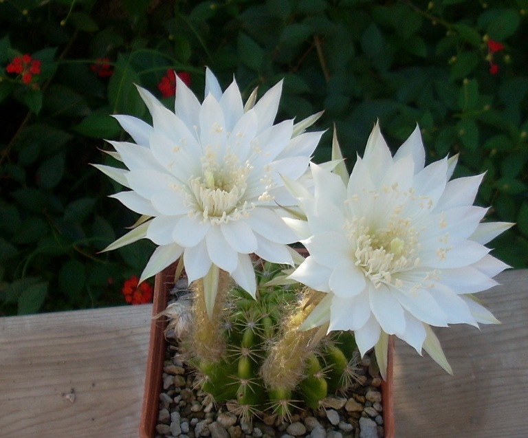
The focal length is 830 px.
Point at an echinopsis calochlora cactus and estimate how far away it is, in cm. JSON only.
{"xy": [278, 203], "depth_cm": 33.6}
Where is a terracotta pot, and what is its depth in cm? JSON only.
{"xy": [160, 357], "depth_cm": 41.9}
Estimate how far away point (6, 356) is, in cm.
44.7
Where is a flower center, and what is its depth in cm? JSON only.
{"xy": [221, 189], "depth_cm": 35.8}
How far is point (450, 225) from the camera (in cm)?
33.4
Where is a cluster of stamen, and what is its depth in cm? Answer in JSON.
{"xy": [383, 248], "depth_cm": 35.3}
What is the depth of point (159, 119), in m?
0.342
